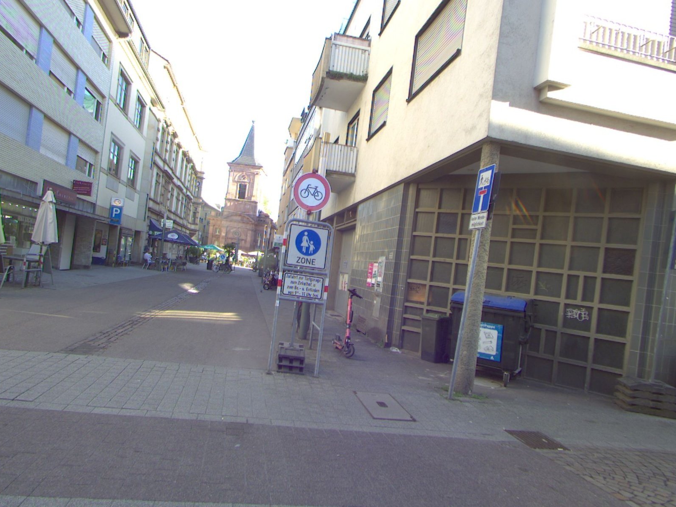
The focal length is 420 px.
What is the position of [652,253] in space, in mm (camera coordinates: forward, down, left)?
(7088, 2, -5091)

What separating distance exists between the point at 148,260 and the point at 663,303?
28.4m

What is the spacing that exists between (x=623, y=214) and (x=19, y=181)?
17448mm

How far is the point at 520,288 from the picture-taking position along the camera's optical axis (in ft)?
26.7

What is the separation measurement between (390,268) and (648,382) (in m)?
4.93

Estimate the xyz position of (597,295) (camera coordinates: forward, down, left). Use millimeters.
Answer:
(7402, 690, -4433)

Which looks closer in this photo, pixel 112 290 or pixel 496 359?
pixel 496 359

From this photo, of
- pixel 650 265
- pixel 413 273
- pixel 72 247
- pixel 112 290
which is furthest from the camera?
pixel 72 247

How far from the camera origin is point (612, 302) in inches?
290

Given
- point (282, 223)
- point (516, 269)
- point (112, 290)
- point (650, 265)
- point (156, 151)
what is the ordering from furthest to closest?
1. point (282, 223)
2. point (156, 151)
3. point (112, 290)
4. point (516, 269)
5. point (650, 265)

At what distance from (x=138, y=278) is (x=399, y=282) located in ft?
54.4

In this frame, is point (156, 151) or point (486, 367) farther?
point (156, 151)

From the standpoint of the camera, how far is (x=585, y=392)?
7366 mm

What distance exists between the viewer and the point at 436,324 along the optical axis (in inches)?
329

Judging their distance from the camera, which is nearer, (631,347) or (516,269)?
(631,347)

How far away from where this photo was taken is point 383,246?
1033 centimetres

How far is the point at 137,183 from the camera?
94.9 ft

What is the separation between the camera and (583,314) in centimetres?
757

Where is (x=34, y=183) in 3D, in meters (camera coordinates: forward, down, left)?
(14.94, -2.49, 11.28)

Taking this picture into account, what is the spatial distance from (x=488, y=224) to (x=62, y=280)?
48.3 ft

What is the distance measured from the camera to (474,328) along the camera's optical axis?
618 centimetres

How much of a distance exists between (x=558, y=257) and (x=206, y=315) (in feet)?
27.4

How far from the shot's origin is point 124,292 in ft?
45.5
